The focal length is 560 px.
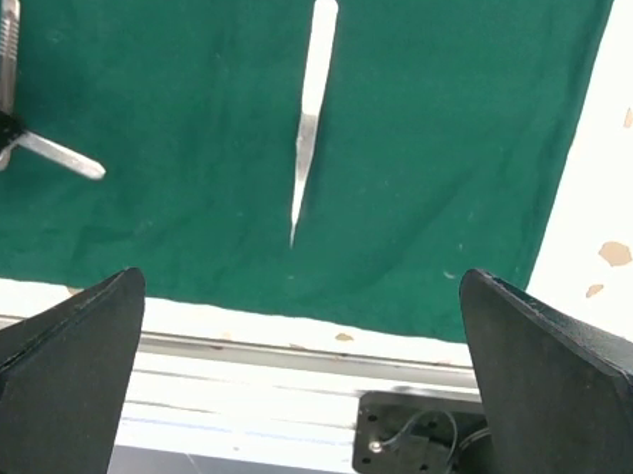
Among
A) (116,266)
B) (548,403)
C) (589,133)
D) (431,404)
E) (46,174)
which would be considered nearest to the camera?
(548,403)

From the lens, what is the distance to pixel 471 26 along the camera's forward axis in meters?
0.272

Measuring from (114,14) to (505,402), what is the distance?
265 mm

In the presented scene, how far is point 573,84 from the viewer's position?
281 mm

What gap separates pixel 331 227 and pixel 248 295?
0.071 meters

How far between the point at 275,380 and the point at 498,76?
0.792 ft

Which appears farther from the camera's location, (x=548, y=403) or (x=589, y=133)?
(x=589, y=133)

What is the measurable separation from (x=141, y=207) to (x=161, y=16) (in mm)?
110

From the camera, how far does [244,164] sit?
314mm

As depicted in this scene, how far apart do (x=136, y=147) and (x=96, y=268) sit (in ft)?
0.292

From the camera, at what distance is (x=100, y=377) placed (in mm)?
118

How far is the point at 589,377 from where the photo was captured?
0.084 m

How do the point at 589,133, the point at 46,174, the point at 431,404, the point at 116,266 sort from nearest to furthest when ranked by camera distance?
the point at 589,133
the point at 46,174
the point at 116,266
the point at 431,404

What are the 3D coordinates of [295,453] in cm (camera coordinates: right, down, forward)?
(-1.5, 15.8, 41.4)

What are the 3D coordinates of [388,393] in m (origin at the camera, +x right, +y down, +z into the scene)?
(0.049, 0.106, 0.384)

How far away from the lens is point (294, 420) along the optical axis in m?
0.401

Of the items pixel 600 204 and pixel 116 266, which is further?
pixel 116 266

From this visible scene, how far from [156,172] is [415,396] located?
8.82 inches

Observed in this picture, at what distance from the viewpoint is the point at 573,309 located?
0.345 m

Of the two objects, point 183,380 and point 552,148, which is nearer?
point 552,148

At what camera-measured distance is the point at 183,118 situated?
0.999ft

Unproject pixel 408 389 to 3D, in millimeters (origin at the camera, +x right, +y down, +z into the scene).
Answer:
(62, 103, 383)

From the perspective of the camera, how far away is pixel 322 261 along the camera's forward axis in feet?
1.109
